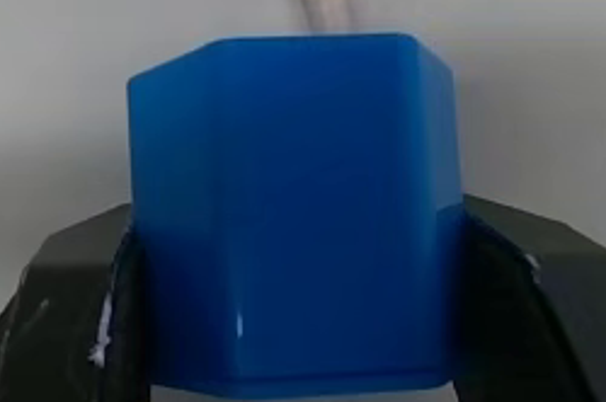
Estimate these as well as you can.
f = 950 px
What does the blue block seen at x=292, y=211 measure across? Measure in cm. Something like 3.0 cm.
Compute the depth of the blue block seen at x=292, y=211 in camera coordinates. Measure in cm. Somewhere near 7.9 cm.
